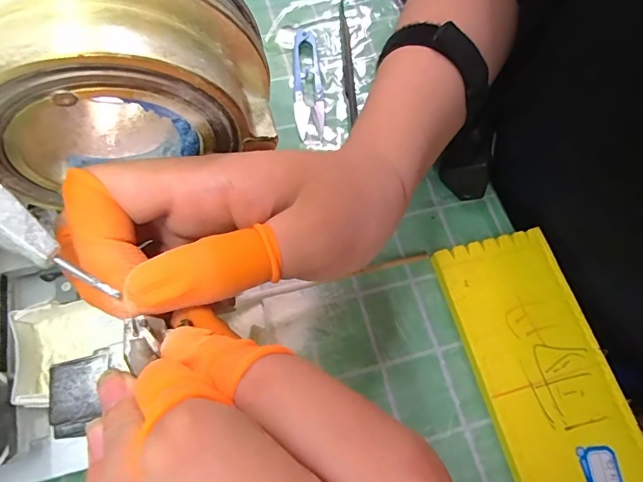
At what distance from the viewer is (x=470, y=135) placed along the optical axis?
0.287 metres

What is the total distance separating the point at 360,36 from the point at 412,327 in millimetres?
260

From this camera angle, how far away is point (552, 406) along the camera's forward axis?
0.269m

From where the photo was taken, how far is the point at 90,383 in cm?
15.5

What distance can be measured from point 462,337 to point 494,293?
0.037 m

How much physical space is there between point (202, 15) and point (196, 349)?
106 millimetres

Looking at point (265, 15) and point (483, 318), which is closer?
point (483, 318)

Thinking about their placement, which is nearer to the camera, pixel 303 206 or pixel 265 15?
pixel 303 206

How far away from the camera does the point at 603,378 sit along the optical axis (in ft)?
0.906

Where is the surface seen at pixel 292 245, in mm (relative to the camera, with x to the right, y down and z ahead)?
(-10, 1, 154)

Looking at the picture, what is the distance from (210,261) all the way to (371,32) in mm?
321

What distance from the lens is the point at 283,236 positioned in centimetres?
15.5

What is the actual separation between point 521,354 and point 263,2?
1.172ft

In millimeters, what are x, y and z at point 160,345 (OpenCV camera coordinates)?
(-51, 33, 142)

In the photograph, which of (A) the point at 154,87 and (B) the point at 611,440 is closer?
(A) the point at 154,87

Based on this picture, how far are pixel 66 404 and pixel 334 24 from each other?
0.355 metres

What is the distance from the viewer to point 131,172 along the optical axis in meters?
0.152

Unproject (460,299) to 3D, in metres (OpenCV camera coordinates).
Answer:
(0.091, 0.038, 0.290)

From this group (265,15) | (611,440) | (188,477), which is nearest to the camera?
(188,477)

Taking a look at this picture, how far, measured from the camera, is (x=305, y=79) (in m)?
0.365

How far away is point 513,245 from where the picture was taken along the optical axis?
0.306 metres

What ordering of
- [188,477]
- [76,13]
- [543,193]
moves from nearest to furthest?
[188,477]
[76,13]
[543,193]

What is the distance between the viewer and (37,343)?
0.245m
